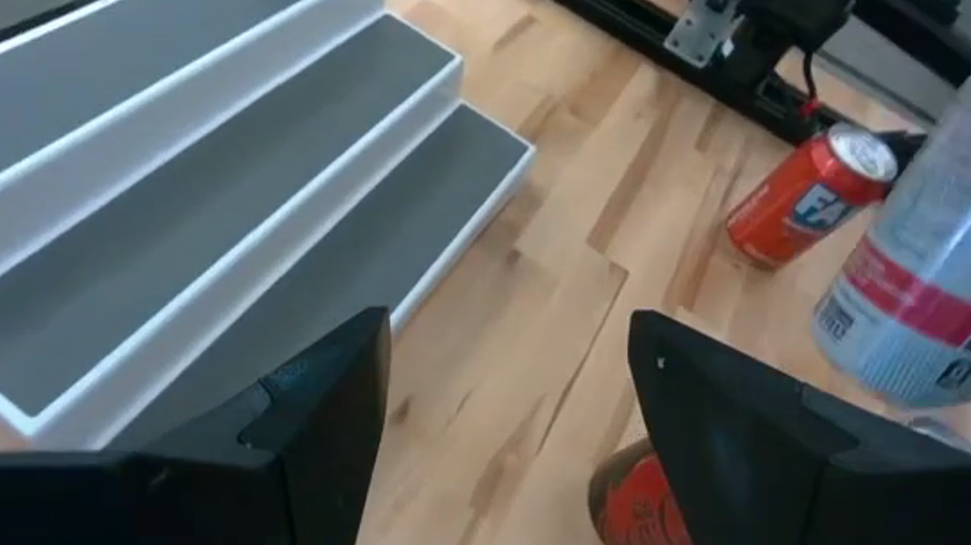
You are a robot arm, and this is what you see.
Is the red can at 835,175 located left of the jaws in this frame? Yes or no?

No.

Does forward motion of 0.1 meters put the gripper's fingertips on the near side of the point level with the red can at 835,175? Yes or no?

Yes.

